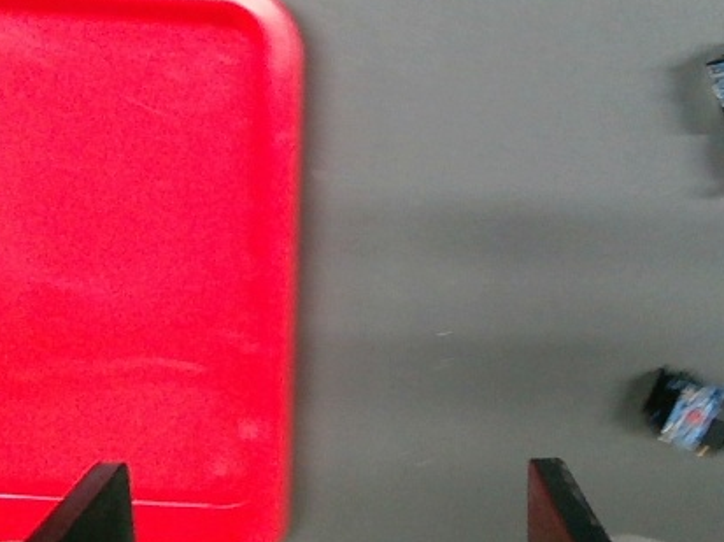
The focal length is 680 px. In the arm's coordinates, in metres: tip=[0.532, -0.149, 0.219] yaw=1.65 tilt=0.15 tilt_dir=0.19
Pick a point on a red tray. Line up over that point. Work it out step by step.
Red tray: at (35, 256)
Going straight down, the gripper lands at: (349, 264)
Gap right in the image ≈ -0.174 m
Gap up in the image ≈ 0.009 m
Image right, in the arm's axes = (cos(yaw), sin(yaw)) = (cos(1.65), sin(1.65)) = (-0.079, 0.997)
Image up, in the arm's axes = (-sin(yaw), cos(yaw)) = (-0.997, -0.079)
Move = gap right * image right + gap up * image up = -0.174 * (-0.079, 0.997) + 0.009 * (-0.997, -0.079) = (0.005, -0.174) m
Goal = tip + move = (0.532, -0.149) + (0.005, -0.174) = (0.537, -0.323) m
Distance to move = sqrt(0.005^2 + (-0.174)^2) = 0.174 m
Lined up already (within 0.02 m)? 0.174 >= 0.02, so no
